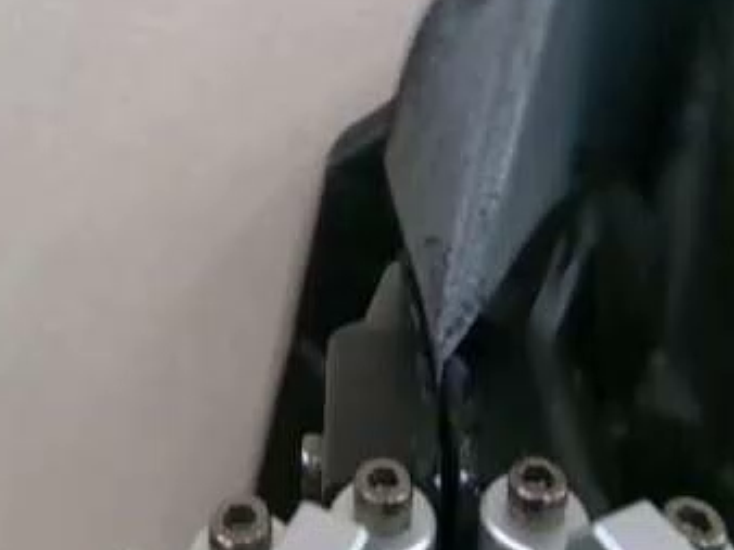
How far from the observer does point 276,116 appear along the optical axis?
0.313 metres

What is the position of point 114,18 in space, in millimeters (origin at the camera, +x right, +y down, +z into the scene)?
(-103, -78, 285)

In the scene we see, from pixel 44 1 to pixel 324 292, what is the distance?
0.477 ft

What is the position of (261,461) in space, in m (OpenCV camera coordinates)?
(-0.054, 0.072, 0.358)

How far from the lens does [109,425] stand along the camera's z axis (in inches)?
13.06

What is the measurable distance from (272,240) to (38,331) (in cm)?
11.0

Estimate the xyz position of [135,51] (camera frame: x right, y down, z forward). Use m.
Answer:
(-0.096, -0.069, 0.290)

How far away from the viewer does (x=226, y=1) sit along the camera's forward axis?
0.294 metres

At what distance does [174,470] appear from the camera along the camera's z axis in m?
0.347

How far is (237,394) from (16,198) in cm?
12.0

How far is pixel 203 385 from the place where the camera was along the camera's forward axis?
33.9 cm

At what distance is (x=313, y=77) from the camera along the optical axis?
0.313 meters

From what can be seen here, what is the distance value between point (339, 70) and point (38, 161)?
0.132m

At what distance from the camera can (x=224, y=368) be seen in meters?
0.339

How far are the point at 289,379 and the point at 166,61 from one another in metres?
0.122

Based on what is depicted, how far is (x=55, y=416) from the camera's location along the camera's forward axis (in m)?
0.324

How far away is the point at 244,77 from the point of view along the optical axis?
0.305 meters

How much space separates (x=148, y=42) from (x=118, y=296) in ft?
0.283
